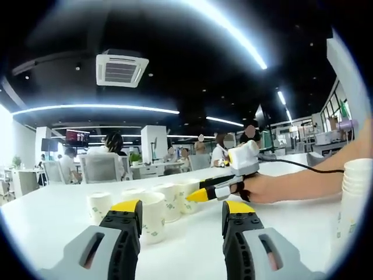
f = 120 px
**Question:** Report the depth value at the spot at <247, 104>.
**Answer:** Relative to the camera, the spot at <247, 104> sits at a depth of 391.6 cm.

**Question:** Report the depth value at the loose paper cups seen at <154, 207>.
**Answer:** Relative to the camera, the loose paper cups seen at <154, 207> sits at a depth of 16.2 cm.

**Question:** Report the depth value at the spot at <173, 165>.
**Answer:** Relative to the camera, the spot at <173, 165> sits at a depth of 359.9 cm.

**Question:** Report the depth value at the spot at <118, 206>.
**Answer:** Relative to the camera, the spot at <118, 206> sits at a depth of 8.9 cm.

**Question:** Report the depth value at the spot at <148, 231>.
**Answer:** Relative to the camera, the spot at <148, 231> sits at a depth of 15.0 cm.

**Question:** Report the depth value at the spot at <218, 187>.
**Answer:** Relative to the camera, the spot at <218, 187> sits at a depth of 24.5 cm.

